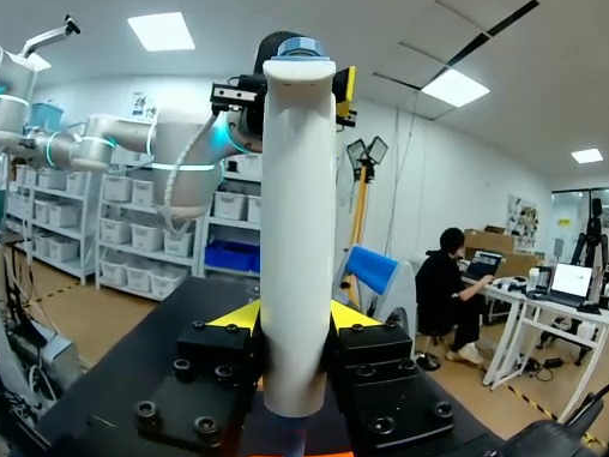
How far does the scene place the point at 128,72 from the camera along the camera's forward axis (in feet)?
7.355

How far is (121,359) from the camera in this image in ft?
1.157

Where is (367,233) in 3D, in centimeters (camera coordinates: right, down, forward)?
(73.0, 6.0, 288.2)

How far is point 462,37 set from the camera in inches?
50.15

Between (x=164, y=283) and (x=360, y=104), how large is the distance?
9.625 ft

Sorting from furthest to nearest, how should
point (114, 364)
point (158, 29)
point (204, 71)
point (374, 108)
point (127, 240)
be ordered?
point (374, 108) > point (204, 71) > point (127, 240) > point (158, 29) > point (114, 364)

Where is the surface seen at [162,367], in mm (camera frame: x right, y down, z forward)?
(-271, 278, 382)

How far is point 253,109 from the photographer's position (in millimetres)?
191

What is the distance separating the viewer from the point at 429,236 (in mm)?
3036

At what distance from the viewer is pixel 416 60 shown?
179.7 centimetres

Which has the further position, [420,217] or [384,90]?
[420,217]

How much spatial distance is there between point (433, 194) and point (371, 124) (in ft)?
4.057

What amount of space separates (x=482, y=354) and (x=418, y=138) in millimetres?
2680

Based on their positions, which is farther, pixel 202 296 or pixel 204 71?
pixel 204 71

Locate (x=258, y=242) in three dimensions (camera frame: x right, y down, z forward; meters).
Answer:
(-0.503, 0.159, 2.737)

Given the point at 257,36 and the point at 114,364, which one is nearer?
the point at 114,364

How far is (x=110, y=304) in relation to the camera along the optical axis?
179.3cm

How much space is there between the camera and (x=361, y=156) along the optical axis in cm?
206.3

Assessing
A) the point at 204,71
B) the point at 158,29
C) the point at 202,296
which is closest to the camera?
the point at 202,296

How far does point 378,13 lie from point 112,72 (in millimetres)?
3292

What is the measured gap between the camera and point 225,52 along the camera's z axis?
2.049 m

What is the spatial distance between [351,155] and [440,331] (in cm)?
185.6

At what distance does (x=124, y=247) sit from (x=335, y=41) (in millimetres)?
2761
